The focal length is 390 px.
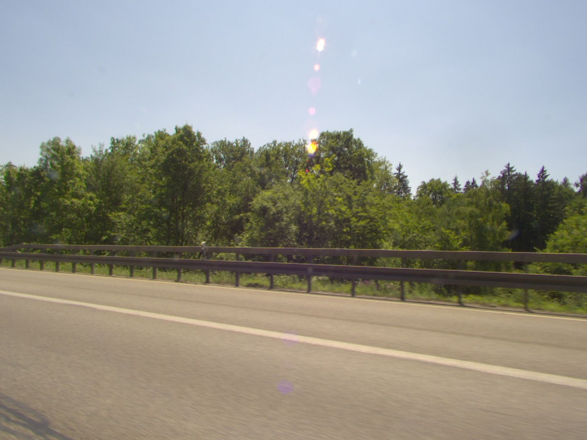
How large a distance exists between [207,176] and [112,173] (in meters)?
12.4

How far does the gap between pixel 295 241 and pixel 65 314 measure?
643 inches

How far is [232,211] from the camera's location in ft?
81.8

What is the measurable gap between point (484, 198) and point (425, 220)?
6357 mm

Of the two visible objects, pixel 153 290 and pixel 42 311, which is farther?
pixel 153 290

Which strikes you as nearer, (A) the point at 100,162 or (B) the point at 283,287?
(B) the point at 283,287

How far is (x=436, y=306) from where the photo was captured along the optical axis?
837 cm

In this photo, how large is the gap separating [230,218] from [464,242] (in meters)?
19.7

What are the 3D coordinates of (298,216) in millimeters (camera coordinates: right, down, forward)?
(289, -180, 23775)

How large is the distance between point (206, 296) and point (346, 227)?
13.6 metres

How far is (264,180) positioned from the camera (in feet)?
83.9

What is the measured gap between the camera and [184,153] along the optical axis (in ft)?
75.7

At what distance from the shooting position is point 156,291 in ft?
34.9

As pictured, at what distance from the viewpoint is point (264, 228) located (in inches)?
774

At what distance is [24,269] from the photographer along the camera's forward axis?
1770cm

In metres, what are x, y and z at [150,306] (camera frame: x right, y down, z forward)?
(-3.09, 1.79, 8.45)

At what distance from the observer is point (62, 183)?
91.6 feet

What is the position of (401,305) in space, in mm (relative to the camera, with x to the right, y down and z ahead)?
(2346, 1791, 8424)

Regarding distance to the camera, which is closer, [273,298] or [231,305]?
[231,305]

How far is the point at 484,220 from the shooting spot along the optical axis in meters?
32.4

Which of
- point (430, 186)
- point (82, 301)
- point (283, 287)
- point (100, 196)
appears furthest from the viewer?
point (430, 186)

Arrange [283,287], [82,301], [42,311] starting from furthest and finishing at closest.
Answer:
1. [283,287]
2. [82,301]
3. [42,311]

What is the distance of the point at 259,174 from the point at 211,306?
739 inches
